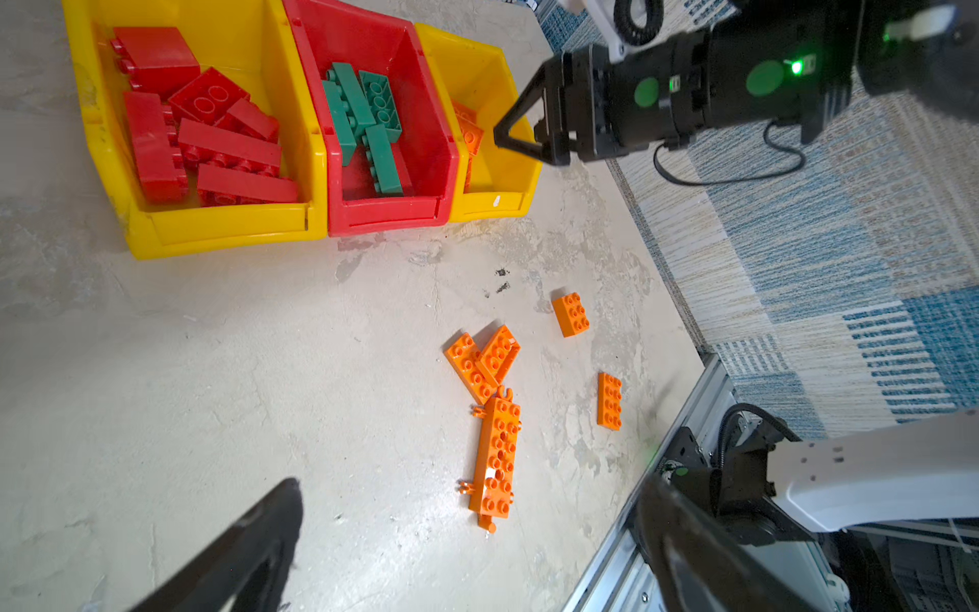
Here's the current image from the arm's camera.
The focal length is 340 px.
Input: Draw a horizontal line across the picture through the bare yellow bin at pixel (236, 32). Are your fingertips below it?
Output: Yes.
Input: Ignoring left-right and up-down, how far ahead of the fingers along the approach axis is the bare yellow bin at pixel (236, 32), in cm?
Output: It's 27.7 cm.
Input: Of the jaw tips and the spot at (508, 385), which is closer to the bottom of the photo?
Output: The jaw tips are closer to the bottom edge than the spot at (508, 385).
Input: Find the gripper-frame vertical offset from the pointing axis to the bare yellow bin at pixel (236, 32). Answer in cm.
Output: You'd move 14.1 cm up.
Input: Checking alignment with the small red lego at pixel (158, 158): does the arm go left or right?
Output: Left, no doubt.
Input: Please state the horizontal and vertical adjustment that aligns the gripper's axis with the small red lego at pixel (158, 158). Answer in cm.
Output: Move the gripper 20.7 cm left and 6.1 cm up.
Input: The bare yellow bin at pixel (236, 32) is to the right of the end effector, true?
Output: no
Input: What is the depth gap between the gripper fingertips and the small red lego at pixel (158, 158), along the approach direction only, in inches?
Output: 7.3 in more.
